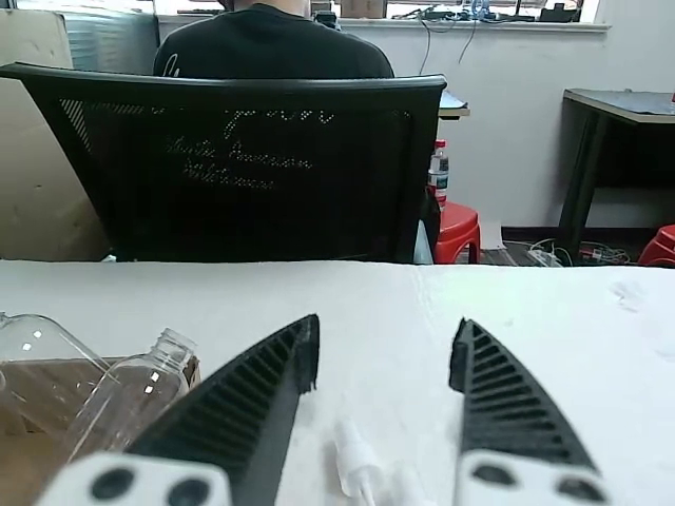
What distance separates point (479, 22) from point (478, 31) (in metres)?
0.04

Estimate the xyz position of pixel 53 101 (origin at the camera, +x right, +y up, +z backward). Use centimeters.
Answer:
(-33.7, 17.4, -54.7)

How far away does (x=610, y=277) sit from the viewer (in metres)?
0.51

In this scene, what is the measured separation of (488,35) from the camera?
242.3cm

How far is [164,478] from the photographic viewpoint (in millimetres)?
72

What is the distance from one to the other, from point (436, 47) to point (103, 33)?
1.53m

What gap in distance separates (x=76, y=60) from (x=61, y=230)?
26.12 inches

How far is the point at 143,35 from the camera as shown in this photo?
7.485 feet

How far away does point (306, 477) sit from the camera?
27.7cm

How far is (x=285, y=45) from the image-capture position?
0.78m

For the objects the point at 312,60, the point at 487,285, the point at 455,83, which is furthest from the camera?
the point at 455,83

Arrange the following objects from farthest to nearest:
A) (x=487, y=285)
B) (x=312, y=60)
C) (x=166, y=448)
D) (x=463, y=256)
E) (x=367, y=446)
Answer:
(x=463, y=256)
(x=312, y=60)
(x=487, y=285)
(x=367, y=446)
(x=166, y=448)

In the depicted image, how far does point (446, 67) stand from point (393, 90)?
2195 millimetres

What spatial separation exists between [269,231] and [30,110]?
101.7 cm

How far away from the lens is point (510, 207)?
9.447ft

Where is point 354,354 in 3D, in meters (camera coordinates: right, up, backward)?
(0.007, -0.081, -0.380)

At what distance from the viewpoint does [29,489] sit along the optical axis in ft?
0.83

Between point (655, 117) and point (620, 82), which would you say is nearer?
point (655, 117)

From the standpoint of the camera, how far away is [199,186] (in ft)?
2.05

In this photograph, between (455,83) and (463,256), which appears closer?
(463,256)

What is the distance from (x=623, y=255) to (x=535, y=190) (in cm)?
59.7

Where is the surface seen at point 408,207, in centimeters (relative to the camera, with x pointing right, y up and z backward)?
(8.7, 6.5, -66.5)

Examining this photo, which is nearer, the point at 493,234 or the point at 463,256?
the point at 463,256
